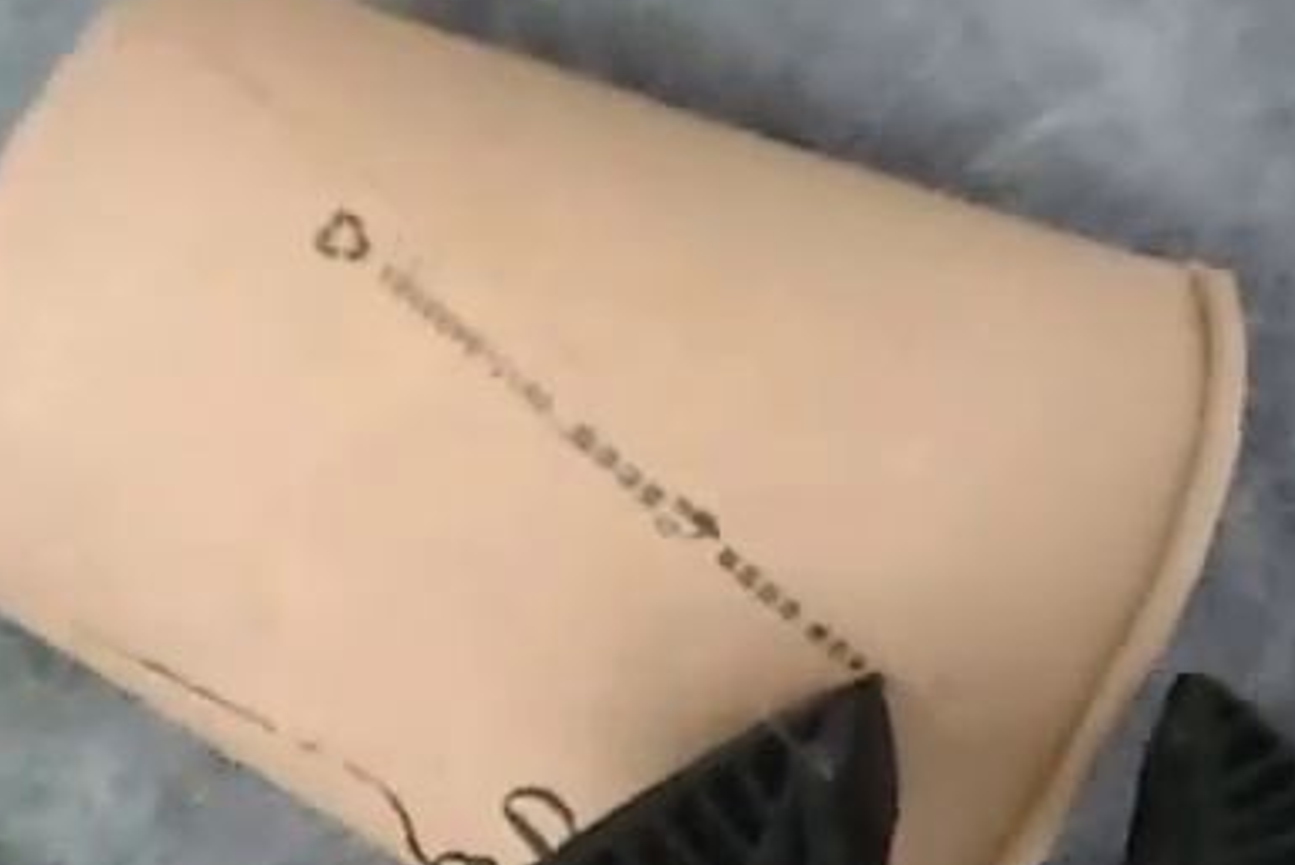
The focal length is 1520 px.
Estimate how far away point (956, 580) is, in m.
0.129
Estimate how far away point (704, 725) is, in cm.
12.9
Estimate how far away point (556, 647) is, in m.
0.126
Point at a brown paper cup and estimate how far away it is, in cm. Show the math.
Position in the image: (472, 425)
Endpoints: (20, 131), (1098, 740)
Apparent size = sqrt((1098 - 20)^2 + (740 - 131)^2) = 1238 px
True size ≈ 10.0 cm
Depth = focal length * true size / apparent size = 1520 * 10.0 / 1238 = 12.3 cm
